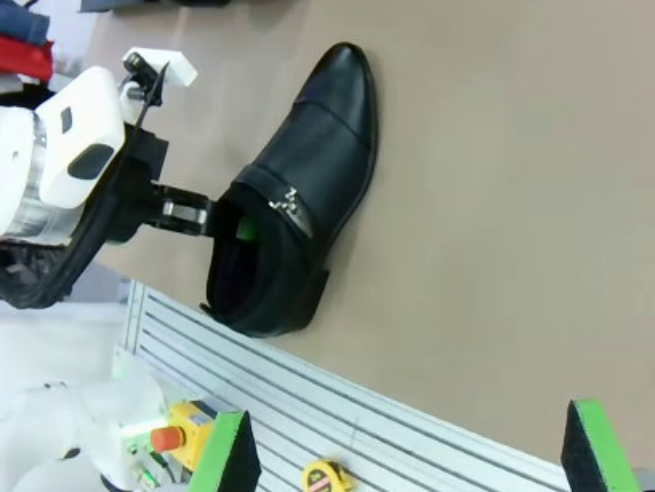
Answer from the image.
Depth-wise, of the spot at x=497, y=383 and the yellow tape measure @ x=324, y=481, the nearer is the spot at x=497, y=383.
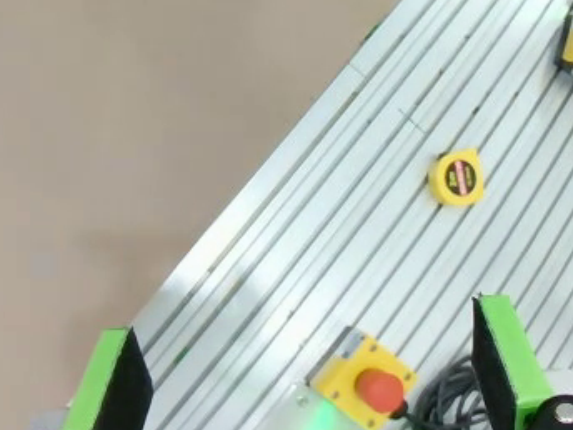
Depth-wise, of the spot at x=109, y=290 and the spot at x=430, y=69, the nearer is the spot at x=109, y=290.
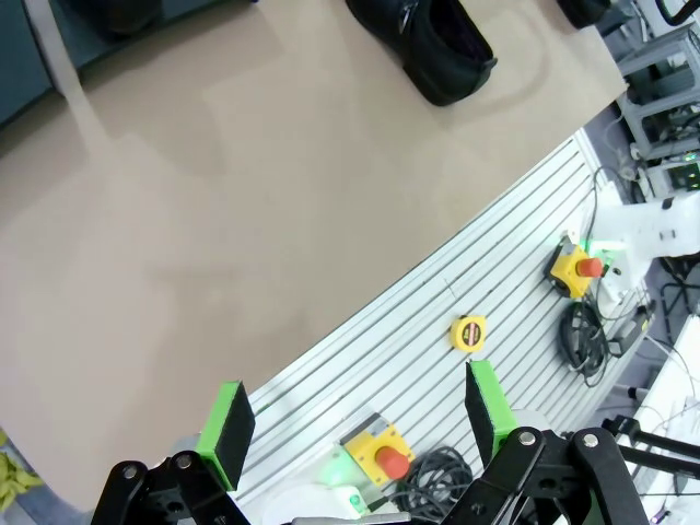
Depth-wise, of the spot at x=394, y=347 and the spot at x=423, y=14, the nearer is the spot at x=423, y=14.
